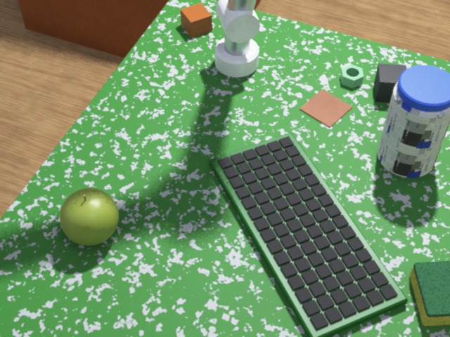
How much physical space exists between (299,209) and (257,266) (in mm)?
97

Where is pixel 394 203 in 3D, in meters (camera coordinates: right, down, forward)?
(0.230, 0.047, 0.950)

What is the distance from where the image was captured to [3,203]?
1.835 m

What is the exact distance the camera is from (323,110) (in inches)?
41.72

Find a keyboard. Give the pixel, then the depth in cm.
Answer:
(306,237), 89.3 cm

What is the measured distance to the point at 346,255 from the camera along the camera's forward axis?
34.65 inches

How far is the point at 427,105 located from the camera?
86.9cm

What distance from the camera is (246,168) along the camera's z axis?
38.03 inches

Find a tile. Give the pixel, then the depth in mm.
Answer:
[325,108], 1063 mm

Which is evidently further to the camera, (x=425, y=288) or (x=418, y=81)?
(x=418, y=81)

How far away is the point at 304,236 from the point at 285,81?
0.306 m

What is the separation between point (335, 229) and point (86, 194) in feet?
1.047

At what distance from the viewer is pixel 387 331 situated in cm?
82.8

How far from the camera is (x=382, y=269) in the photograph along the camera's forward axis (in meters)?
0.866

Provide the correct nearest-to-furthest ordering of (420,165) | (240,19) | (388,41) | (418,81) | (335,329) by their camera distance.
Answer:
(335,329)
(418,81)
(420,165)
(240,19)
(388,41)

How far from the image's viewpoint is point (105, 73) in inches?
85.02

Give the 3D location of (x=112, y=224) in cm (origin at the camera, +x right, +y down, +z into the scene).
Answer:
(-14.1, 7.0, 87.5)

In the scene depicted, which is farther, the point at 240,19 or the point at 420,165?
the point at 240,19

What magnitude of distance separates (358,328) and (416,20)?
1.719 m
